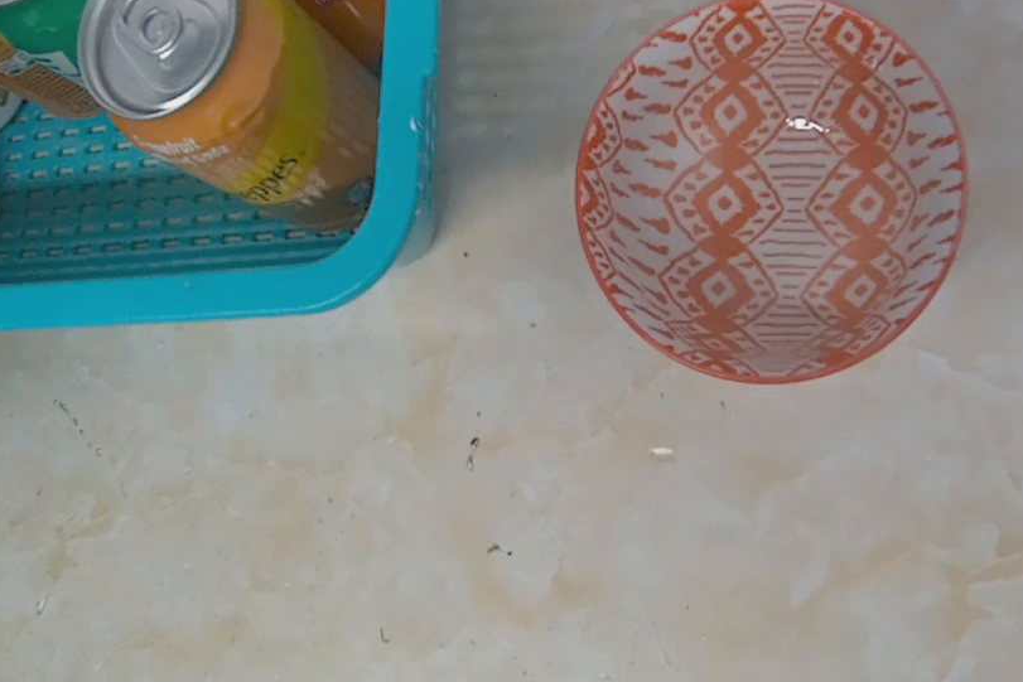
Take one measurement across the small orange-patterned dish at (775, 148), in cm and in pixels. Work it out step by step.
Actual size ≈ 11.5 cm
Edges: (575, 189), (965, 189)
Size in pixels = 965 − 575 = 390 px
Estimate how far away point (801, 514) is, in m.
0.285
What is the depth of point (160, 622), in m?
0.337
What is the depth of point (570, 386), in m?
0.314
